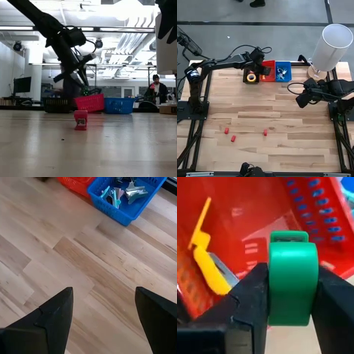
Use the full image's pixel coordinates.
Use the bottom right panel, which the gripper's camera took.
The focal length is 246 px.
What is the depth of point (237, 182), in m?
0.193
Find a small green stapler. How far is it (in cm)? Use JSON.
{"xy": [291, 275], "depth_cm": 8.7}
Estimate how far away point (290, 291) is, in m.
0.089
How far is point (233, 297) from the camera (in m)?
0.072
